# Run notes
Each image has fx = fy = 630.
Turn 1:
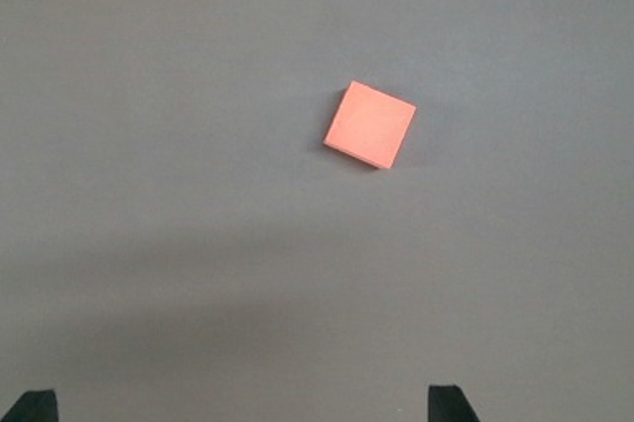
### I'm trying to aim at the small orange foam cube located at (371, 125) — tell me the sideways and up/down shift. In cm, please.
9.0 centimetres to the right, 5.4 centimetres up

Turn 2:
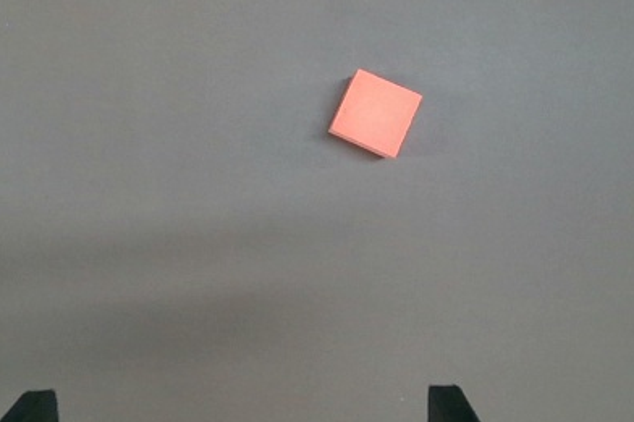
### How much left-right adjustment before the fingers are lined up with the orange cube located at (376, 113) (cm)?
9.4 centimetres to the right

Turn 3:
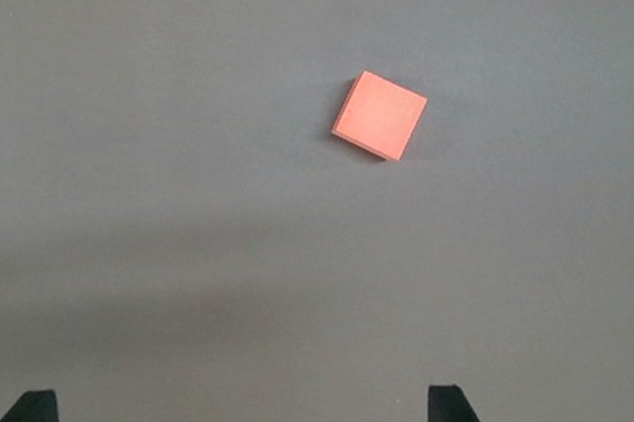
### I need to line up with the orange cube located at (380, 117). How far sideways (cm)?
9.9 centimetres to the right

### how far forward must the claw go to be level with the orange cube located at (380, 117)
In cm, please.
about 39.7 centimetres

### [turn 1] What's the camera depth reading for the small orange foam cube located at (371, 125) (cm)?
about 55.4 centimetres

